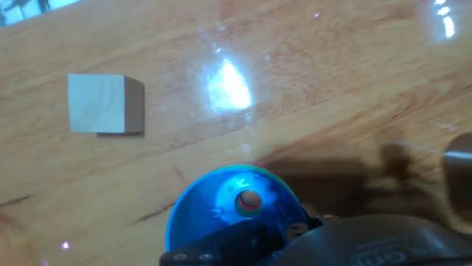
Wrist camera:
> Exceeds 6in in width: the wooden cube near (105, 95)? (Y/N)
N.
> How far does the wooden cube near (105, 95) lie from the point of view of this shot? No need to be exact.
11in.
